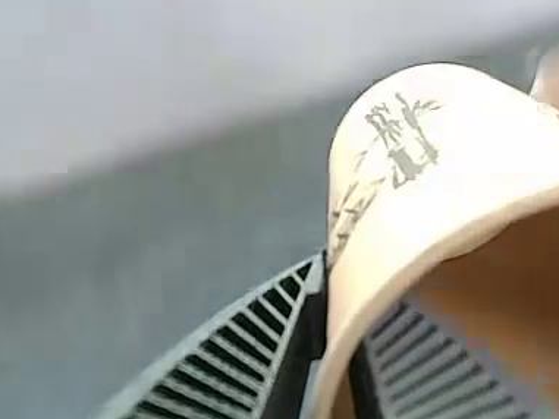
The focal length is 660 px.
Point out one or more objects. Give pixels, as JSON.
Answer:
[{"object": "paper cup", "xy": [540, 261]}]

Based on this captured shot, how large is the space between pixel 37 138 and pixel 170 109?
0.138 m

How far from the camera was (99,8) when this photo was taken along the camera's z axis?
0.559 metres

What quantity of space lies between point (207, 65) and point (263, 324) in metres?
0.515

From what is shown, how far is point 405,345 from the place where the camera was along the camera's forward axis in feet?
0.334

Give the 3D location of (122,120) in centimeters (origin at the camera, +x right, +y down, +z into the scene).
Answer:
(-15.1, -8.6, 65.6)

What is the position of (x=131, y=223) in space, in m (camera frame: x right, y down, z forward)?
(-0.126, 0.011, 0.586)

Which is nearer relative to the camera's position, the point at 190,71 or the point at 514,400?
the point at 514,400

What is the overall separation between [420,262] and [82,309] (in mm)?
495

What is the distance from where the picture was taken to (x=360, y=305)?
9.6cm

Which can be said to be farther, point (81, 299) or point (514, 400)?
point (81, 299)

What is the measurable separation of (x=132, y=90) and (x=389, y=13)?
24.7cm

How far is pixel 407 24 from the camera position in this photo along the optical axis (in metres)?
0.566

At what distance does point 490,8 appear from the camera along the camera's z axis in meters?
0.553

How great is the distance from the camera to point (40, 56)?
0.598 m

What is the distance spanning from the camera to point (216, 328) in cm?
11.2

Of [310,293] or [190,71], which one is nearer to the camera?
[310,293]

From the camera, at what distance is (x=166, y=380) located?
0.100m
